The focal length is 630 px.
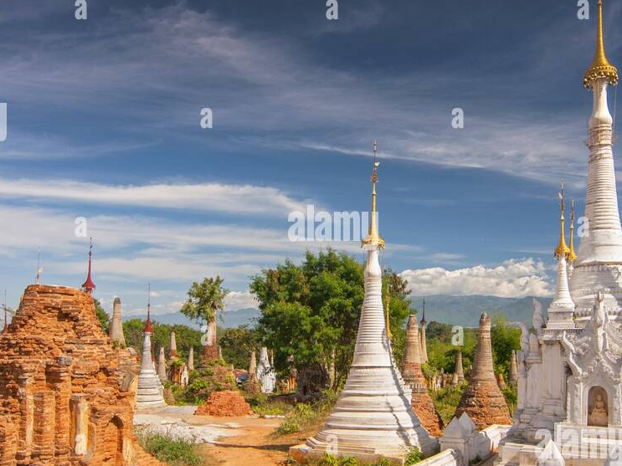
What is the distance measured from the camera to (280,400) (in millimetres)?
44256

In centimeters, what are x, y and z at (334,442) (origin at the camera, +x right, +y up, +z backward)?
(85, -761, -2230)

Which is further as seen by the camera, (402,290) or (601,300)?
(402,290)

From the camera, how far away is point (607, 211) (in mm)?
22210

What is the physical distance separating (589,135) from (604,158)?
41.4 inches

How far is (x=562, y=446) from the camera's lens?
19.1 meters

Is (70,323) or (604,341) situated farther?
(604,341)

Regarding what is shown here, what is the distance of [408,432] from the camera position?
72.6ft

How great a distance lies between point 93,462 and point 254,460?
11.6 metres

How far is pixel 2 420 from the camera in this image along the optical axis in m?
12.4

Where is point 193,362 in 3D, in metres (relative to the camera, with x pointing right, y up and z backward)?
(-11.68, -13.03, -62.58)

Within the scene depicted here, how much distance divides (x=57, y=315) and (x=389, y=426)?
12.8 m

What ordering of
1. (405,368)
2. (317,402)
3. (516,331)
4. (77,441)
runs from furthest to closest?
(516,331), (317,402), (405,368), (77,441)

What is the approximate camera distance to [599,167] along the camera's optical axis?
74.6ft

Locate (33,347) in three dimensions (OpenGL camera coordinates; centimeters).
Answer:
(-573, -239, -1311)

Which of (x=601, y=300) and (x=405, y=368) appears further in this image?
(x=405, y=368)

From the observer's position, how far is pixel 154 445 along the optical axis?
20.5 metres

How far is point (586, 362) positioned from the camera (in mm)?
19680

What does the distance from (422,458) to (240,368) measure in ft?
190

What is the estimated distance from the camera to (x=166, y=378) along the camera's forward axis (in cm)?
5405

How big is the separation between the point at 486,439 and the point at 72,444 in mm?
15901

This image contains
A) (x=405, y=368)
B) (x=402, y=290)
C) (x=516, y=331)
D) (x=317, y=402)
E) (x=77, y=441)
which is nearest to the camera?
(x=77, y=441)

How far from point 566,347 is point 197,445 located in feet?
47.9
